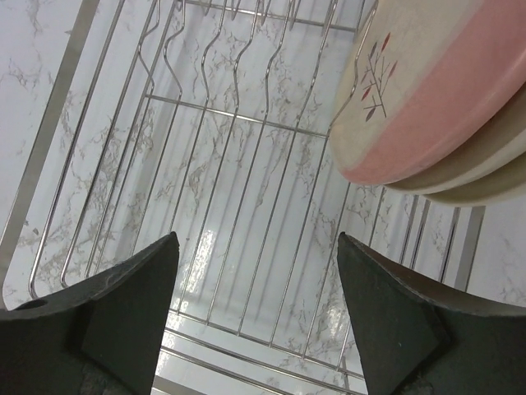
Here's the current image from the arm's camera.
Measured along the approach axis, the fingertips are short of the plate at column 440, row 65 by 0.085 metres.
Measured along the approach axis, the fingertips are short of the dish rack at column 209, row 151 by 0.175 metres.
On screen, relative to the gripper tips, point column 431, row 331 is lower.
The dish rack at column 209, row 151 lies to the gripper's left.
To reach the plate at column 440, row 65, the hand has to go right.
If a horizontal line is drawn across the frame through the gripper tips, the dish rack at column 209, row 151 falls above it.
